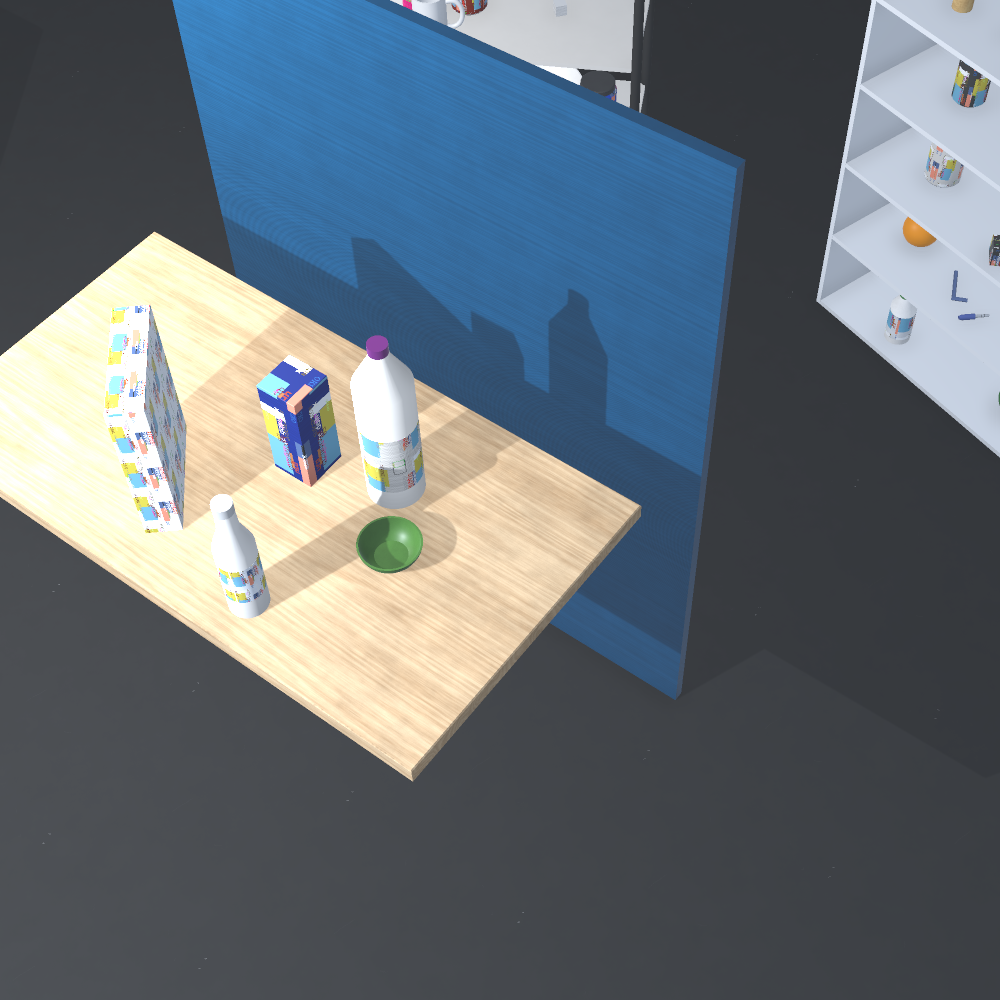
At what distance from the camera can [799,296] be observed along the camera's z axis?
364.0 cm

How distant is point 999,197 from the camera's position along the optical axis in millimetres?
3214

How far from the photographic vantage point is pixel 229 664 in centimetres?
309.2

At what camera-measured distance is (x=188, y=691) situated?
3.058 meters

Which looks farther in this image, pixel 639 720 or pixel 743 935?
pixel 639 720

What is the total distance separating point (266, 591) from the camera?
2.207m

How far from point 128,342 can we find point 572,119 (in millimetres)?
678

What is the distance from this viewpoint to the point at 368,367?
6.957ft

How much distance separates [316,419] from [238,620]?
1.013 feet

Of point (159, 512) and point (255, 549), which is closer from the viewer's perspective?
point (255, 549)

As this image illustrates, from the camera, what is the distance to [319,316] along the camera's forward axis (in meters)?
2.874

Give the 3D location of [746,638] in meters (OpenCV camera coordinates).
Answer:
(0.483, 0.272, 3.091)

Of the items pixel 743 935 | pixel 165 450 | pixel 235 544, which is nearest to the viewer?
pixel 235 544

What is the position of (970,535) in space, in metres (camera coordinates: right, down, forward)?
(0.962, 0.073, 3.222)

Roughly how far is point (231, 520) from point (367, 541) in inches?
10.42

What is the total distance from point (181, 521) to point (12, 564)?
1.094m

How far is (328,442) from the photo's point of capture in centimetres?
233.4

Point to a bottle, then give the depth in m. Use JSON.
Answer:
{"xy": [238, 561], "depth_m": 2.108}
